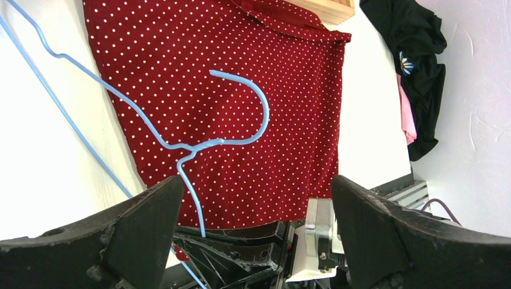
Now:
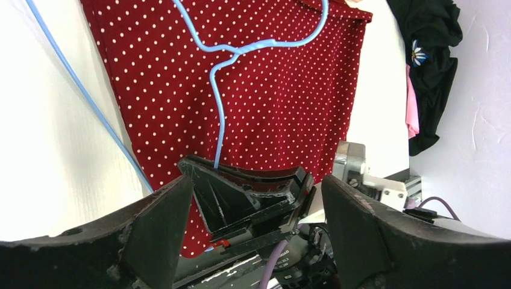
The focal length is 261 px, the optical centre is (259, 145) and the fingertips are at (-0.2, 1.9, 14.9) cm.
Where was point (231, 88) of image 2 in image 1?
[220, 113]
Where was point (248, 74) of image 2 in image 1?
[235, 100]
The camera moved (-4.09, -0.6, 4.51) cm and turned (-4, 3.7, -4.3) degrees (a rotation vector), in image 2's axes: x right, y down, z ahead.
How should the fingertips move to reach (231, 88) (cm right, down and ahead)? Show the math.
Match in image 1: (220, 113)
Lens distortion: small
Without the rotation = (220, 113) rotated by (4, -3.7, 4.3) degrees = (205, 90)
Parallax in x = 205 - 231 = -26 px
Pixels from centre = 205 - 259 = -54 px
Depth = (focal length × move right - pixels from centre × move ahead) / parallax = (261 × (-4.09) - (-54) × 4.51) / (-26) = (-1067.49 - (-243.54)) / (-26) = -823.95 / (-26) = 31.7 cm
Right of the camera = (x - centre x) × depth / focal length = (231 - 259) × 31.7 / 261 = -3.4 cm
Down from the camera = (y - centre y) × depth / focal length = (88 - 145) × 31.7 / 261 = -6.9 cm
Offset = (right, down, depth) - fingertips = (-3.4, -6.9, 31.7) - (-0.2, 1.9, 14.9) = (-3.2, -8.8, 16.8) cm
Between the fingers? no
